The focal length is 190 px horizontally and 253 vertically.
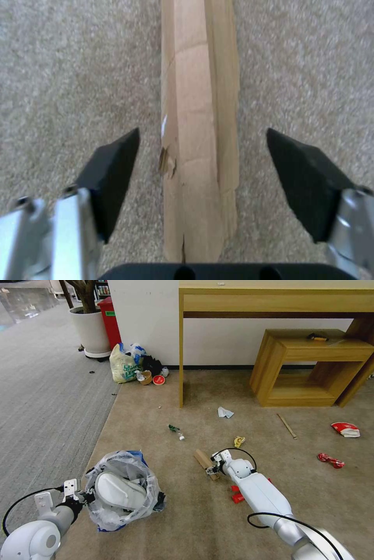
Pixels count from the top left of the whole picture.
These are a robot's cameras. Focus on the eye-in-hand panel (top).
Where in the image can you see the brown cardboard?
(199, 155)

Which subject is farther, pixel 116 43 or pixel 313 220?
pixel 116 43

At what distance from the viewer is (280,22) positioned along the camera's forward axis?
0.19 meters

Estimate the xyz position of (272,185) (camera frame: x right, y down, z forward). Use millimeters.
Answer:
(75, 30, 164)

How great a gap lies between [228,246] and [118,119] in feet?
0.40

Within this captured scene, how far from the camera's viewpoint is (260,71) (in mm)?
179

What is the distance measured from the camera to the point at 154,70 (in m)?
0.17

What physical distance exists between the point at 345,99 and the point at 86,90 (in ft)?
0.80

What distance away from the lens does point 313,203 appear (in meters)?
0.09

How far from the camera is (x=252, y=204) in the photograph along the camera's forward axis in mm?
160

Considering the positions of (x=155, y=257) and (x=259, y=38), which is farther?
(x=259, y=38)

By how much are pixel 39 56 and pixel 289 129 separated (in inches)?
9.10

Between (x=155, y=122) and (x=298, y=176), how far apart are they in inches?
4.45

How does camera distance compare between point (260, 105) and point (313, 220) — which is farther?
point (260, 105)

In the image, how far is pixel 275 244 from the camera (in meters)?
0.16

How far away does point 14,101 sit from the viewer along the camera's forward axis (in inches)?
6.34

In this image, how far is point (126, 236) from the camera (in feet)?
0.50

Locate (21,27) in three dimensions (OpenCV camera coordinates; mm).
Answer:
(-151, -77, 171)
